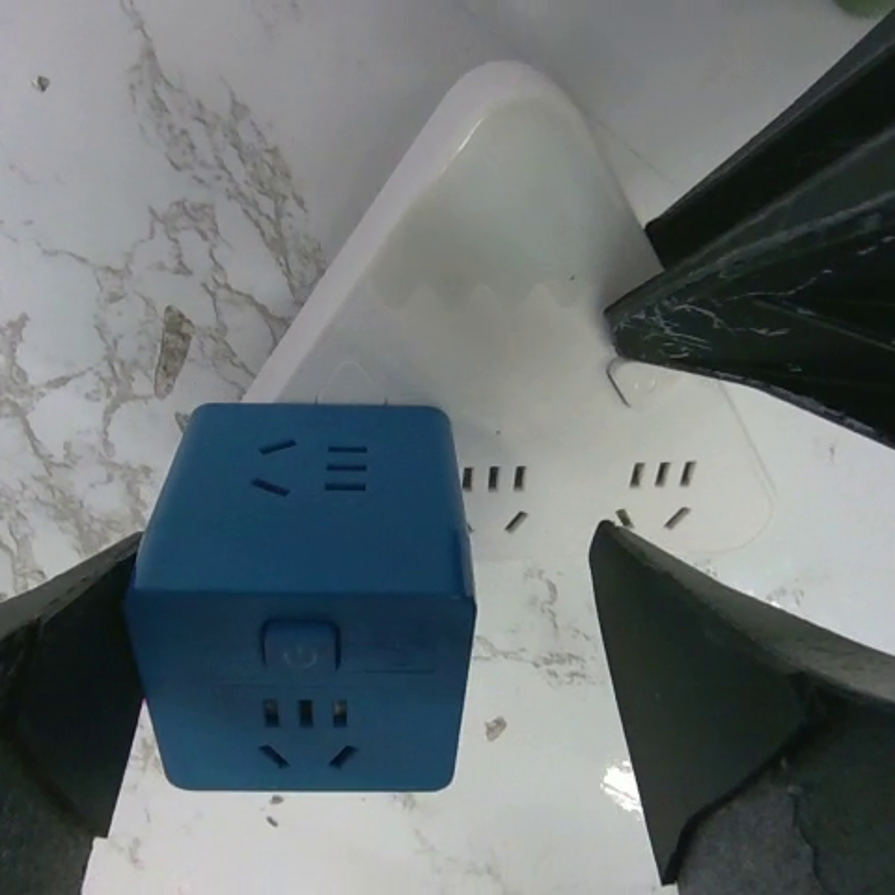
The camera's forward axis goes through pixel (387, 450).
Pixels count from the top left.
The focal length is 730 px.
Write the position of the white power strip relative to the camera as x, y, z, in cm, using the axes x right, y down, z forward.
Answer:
(1.7, -3.3, 15.0)
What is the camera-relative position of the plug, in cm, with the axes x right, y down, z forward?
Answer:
(-1.4, 2.5, 11.8)
